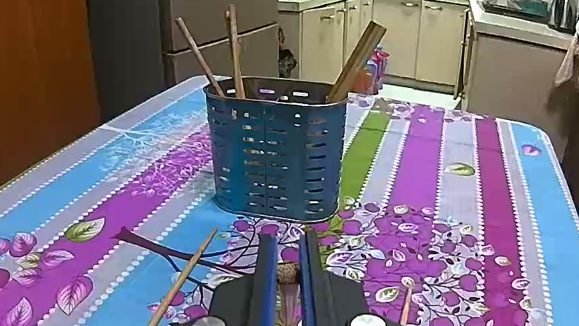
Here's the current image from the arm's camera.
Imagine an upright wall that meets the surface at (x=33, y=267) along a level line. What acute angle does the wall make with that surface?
Roughly 90°
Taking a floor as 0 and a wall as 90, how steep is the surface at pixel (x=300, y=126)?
Roughly 87°
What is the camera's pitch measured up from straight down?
Roughly 60°
